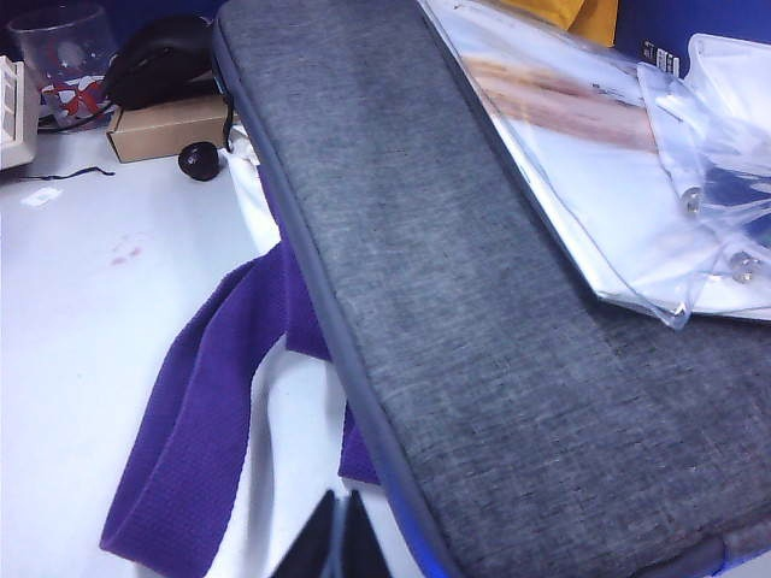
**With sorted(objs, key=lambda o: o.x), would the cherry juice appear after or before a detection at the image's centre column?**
before

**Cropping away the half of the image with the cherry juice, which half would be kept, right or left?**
right

